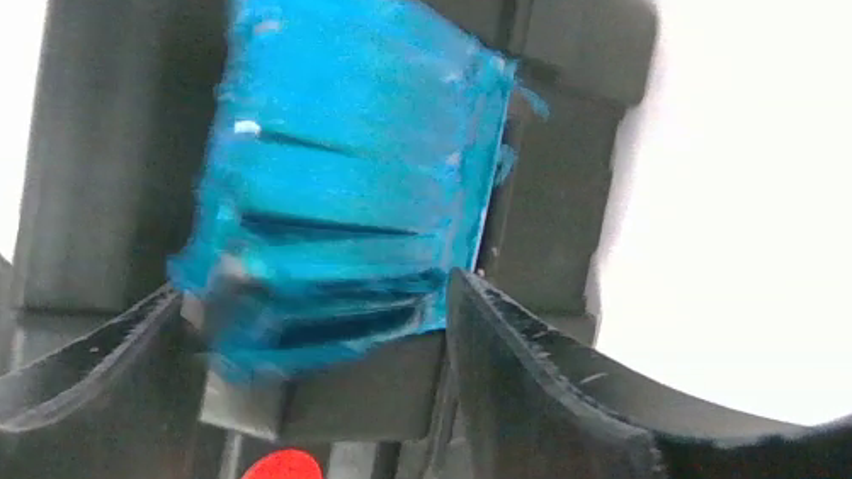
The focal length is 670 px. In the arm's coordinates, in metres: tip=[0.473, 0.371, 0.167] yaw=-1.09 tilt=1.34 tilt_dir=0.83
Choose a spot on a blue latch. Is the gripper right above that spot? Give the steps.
Blue latch: at (349, 189)
Going straight down, the gripper lands at: (325, 285)
Offset right in the image ≈ 0.007 m
Offset up in the image ≈ 0.021 m
Image right, in the arm's axes = (cos(yaw), sin(yaw)) = (cos(-1.09), sin(-1.09)) = (0.462, -0.887)
Image up, in the arm's axes = (-sin(yaw), cos(yaw)) = (0.887, 0.462)
Move = offset right · image right + offset up · image up = 0.007 · (0.462, -0.887) + 0.021 · (0.887, 0.462) = (0.022, 0.003) m
New position = tip + move = (0.473, 0.371) + (0.022, 0.003) = (0.495, 0.374) m
Distance to move = √(0.022² + 0.003²) = 0.022 m
Lined up (within 0.02 m)? 0.022 ≥ 0.02, so no
